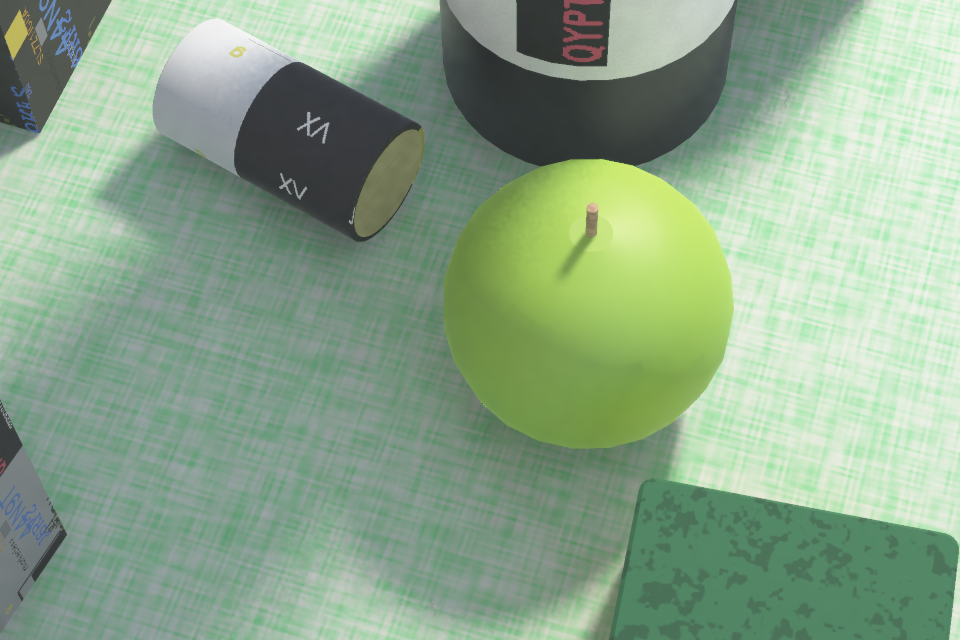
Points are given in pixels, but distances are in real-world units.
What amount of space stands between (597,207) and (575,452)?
7.5 cm

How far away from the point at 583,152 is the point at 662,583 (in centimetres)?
13.2

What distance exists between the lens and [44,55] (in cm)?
51.6

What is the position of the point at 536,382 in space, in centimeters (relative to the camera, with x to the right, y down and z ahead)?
(1.2, 1.4, 43.7)

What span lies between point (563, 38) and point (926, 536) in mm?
141

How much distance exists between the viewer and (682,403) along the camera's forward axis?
0.45 metres

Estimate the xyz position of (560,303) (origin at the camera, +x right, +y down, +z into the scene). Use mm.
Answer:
(17, -4, 432)

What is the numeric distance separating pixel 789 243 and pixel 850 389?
0.04 meters

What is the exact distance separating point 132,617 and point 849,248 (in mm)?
198

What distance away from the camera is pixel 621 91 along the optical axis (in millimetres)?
488

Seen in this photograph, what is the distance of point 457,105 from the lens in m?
0.53

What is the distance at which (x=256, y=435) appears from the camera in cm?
48.2

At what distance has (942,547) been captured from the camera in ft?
1.39

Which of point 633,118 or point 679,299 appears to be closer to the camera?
point 679,299

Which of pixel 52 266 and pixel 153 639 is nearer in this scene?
pixel 153 639

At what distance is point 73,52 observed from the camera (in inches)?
20.96

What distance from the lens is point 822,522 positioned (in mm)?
428

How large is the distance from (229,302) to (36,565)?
3.25 inches

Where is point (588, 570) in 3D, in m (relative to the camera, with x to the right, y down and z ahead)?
(0.025, 0.058, 0.463)

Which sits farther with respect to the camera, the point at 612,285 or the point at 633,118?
the point at 633,118

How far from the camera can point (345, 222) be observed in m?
0.49
